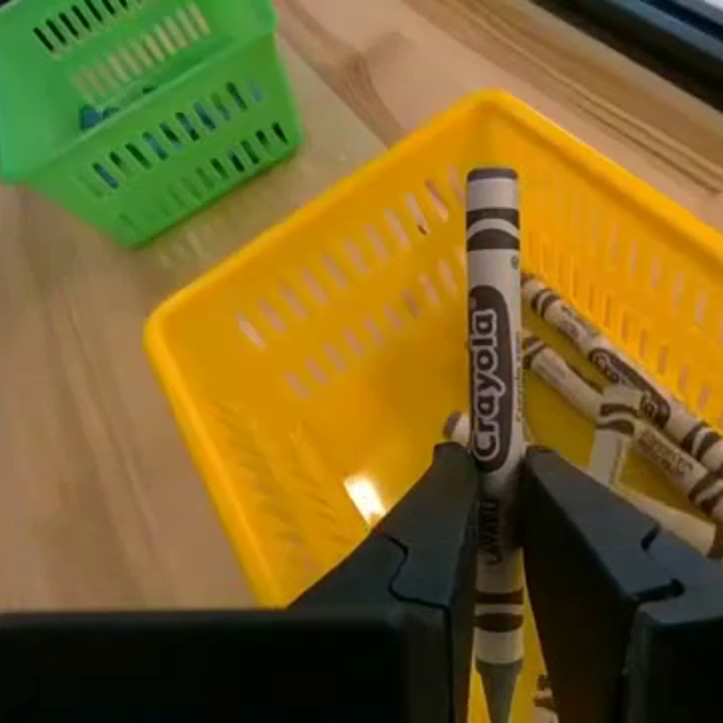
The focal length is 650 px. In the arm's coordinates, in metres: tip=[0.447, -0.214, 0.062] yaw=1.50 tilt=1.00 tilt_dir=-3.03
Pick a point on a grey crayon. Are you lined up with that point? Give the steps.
Grey crayon: pixel (491, 302)
Going straight down, the gripper lands at: (507, 473)
Offset right in the picture ~ 0.003 m
Offset up in the picture ~ 0.018 m
Picture right, in the arm's axes = (cos(yaw), sin(yaw)) = (cos(1.50), sin(1.50)) = (0.071, 0.997)
Picture up, in the arm's axes = (-sin(yaw), cos(yaw)) = (-0.997, 0.071)
Move = offset right * picture right + offset up * picture up = 0.003 * (0.071, 0.997) + 0.018 * (-0.997, 0.071) = (-0.018, 0.004) m
New position = tip + move = (0.447, -0.214) + (-0.018, 0.004) = (0.429, -0.210) m
Length of the move = sqrt((-0.018)**2 + 0.004**2) = 0.018 m
Lined up (within 0.02 m)? 0.018 < 0.02, so yes
